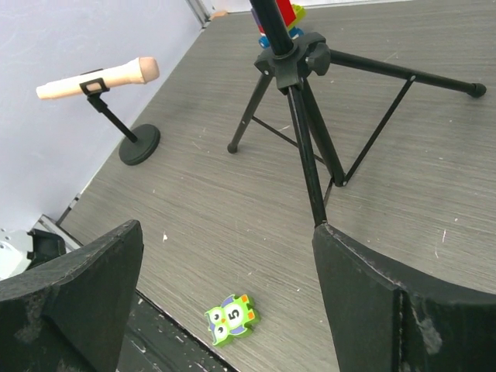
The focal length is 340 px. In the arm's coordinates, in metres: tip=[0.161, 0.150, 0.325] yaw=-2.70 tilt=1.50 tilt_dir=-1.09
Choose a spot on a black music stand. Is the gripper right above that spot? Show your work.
Black music stand: pixel (298, 57)
Spot straight below the gripper: (356, 349)
Gap right in the image ≈ 0.036 m (measured in the arm's xy plane; from this camera angle, the point appears left of the landing spot)
Gap up in the image ≈ 0.196 m
Image right, in the arm's axes = (cos(yaw), sin(yaw)) = (cos(-2.70), sin(-2.70)) = (-0.904, -0.427)
Image up, in the arm's axes = (-sin(yaw), cos(yaw)) = (0.427, -0.904)
Move = gap right · image right + gap up · image up = 0.036 · (-0.904, -0.427) + 0.196 · (0.427, -0.904) = (0.051, -0.193) m
Target = tip + move = (0.161, 0.150) + (0.051, -0.193) = (0.212, -0.043) m
Length of the move = √(0.051² + (-0.193)²) = 0.200 m
Lined up (within 0.02 m)? 0.200 ≥ 0.02, so no
